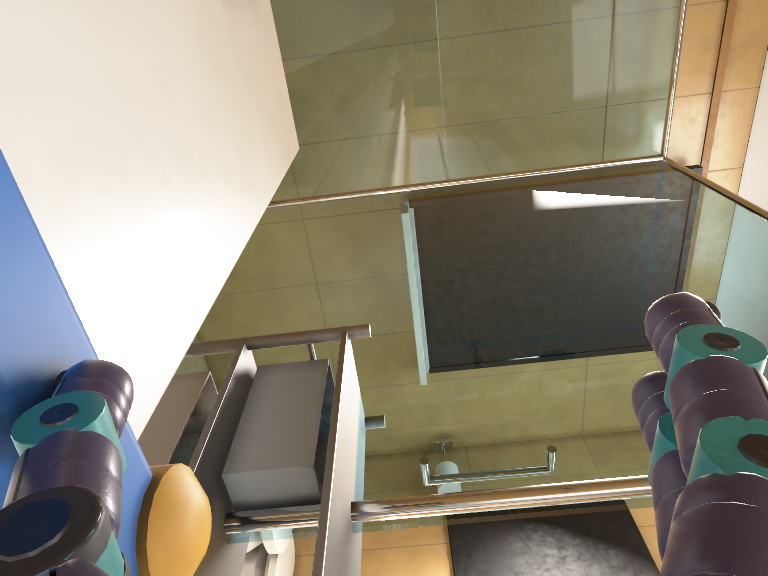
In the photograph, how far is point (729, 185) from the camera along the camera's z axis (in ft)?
6.89

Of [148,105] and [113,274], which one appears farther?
[148,105]

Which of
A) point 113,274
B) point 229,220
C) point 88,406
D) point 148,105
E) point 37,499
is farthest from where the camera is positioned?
point 229,220

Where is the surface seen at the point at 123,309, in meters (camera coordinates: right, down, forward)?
(-0.136, 0.011, 0.275)

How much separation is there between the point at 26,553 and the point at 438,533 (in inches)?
99.20

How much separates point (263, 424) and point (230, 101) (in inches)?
19.53

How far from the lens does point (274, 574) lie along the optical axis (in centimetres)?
201.5

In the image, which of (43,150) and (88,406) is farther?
(43,150)

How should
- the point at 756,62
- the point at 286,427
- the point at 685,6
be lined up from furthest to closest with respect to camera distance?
1. the point at 756,62
2. the point at 685,6
3. the point at 286,427

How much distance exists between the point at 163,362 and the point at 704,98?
2220 mm

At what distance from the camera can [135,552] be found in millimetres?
136

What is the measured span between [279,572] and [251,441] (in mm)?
1586

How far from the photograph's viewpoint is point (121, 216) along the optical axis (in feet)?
0.93

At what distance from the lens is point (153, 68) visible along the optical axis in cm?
34.1

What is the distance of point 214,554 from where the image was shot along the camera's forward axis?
0.70 meters

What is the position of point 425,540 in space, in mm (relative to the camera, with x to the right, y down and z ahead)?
(183, 1110, 2315)

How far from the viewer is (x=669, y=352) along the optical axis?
0.320 feet

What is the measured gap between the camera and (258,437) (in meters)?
0.78

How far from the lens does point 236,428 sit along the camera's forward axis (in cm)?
82.9

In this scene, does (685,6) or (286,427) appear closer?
(286,427)

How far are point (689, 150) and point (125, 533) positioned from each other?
2347mm

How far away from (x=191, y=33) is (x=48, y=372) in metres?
0.38

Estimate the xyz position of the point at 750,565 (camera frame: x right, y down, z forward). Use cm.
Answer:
(3.6, 2.7, 5.2)
